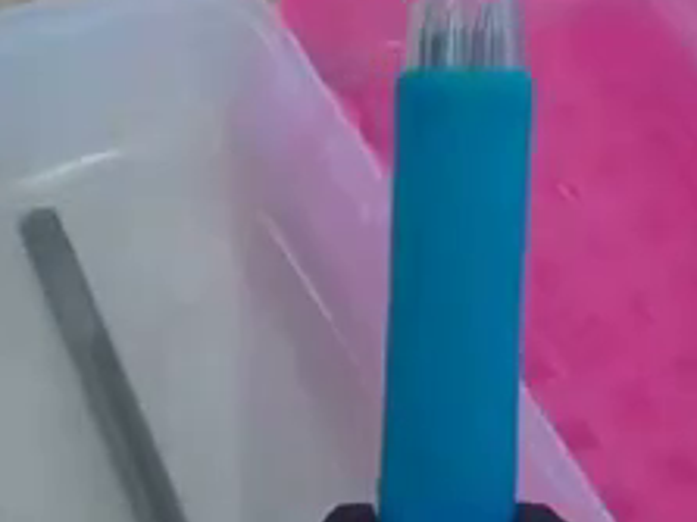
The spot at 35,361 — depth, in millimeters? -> 185 millimeters
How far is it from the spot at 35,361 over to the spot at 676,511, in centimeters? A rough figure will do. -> 13 centimeters
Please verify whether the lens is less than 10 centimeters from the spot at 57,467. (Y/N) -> N
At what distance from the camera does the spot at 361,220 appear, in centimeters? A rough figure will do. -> 19 centimeters
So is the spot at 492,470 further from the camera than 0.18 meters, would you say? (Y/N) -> N
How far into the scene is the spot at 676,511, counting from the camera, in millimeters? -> 205 millimeters
